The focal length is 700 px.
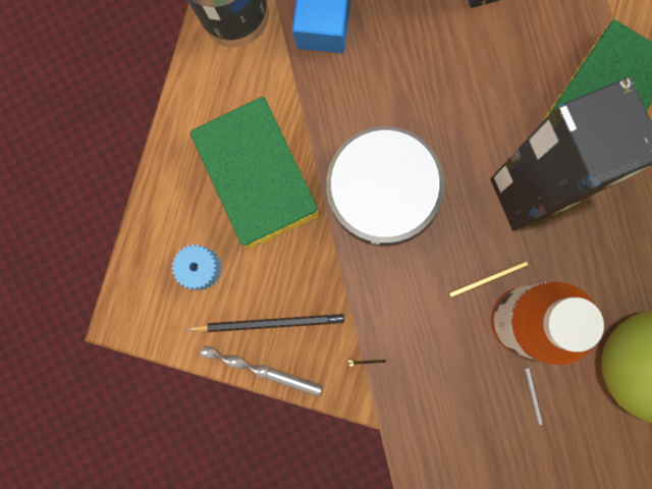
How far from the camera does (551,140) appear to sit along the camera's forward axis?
1.194 ft

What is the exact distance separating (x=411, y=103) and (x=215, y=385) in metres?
0.876

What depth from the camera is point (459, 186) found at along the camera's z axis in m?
0.530

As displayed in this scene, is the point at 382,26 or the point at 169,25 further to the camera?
the point at 169,25

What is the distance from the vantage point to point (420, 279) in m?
0.525

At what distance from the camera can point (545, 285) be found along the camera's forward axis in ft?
1.406

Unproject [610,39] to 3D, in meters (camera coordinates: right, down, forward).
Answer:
(0.207, -0.149, 0.507)

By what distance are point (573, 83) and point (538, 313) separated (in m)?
0.191

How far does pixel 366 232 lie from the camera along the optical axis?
0.496 meters

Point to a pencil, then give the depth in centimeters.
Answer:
(270, 323), 52.3 centimeters

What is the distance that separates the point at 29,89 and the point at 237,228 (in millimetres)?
1041

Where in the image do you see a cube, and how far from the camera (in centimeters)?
(321, 24), 50.9 centimeters

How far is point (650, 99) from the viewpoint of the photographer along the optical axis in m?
0.501

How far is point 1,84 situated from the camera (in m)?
1.366

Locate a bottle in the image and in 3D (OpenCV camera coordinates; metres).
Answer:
[547,322], at (0.125, 0.044, 0.394)

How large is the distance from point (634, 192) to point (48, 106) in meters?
1.159

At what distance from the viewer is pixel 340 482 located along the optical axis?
4.118 feet

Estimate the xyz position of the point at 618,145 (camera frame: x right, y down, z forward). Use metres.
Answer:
(0.140, -0.048, 0.334)

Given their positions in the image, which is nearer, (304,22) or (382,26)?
(304,22)

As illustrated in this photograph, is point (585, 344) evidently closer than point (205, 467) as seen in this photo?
Yes
